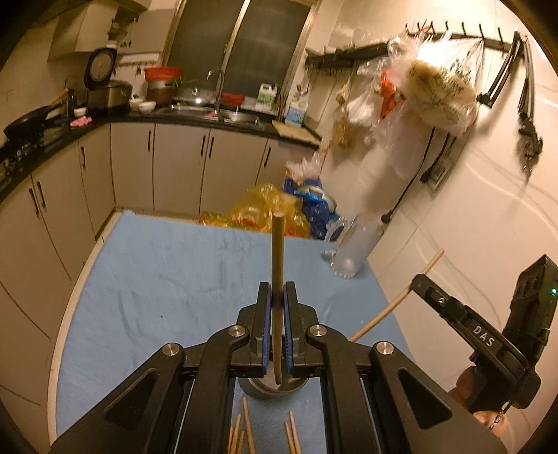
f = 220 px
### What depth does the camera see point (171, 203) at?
1433 millimeters

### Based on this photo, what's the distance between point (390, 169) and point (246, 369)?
824 millimeters

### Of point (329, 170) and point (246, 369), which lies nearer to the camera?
point (246, 369)

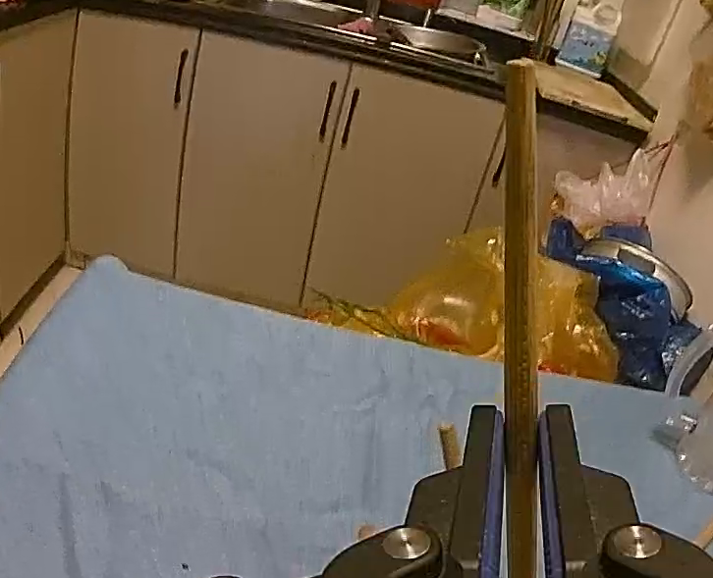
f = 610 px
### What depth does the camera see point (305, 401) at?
457 millimeters

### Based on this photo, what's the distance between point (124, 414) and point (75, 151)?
1285 millimeters

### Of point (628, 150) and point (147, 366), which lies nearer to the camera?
point (147, 366)

